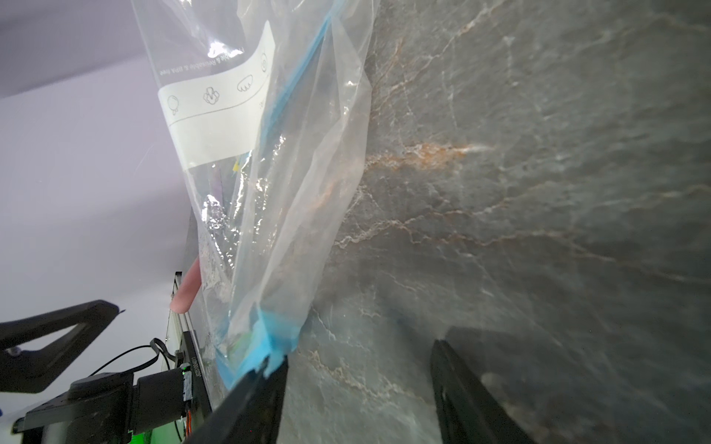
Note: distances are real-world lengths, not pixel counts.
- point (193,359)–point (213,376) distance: 8.2 cm.
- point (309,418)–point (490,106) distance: 18.9 cm.
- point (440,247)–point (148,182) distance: 65.4 cm.
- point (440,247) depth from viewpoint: 10.2 cm.
